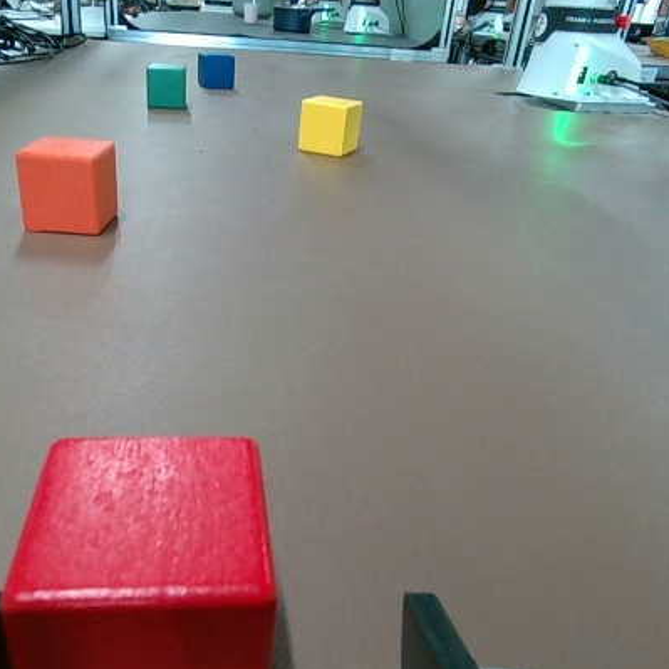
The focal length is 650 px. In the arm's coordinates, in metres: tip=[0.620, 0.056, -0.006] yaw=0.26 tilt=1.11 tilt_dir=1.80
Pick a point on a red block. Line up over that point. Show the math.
Red block: at (141, 594)
Where the gripper would land: (212, 608)
Offset right in the picture ≈ -0.012 m
Offset up in the picture ≈ -0.029 m, after correcting for the viewing angle (in raw pixels, the point is above the landing spot)
Picture right, in the arm's axes = (cos(yaw), sin(yaw)) = (cos(0.26), sin(0.26)) = (0.966, 0.257)
Picture up, in the arm's axes = (-sin(yaw), cos(yaw)) = (-0.257, 0.966)
Move = offset right × picture right + offset up × picture up = -0.012 × (0.966, 0.257) + (-0.029) × (-0.257, 0.966) = (-0.004, -0.031) m
Target = tip + move = (0.620, 0.056) + (-0.004, -0.031) = (0.616, 0.025) m
Length of the move = √((-0.004)² + (-0.031)²) = 0.031 m
Already lined up (within 0.02 m)? 0.031 ≥ 0.02, so no
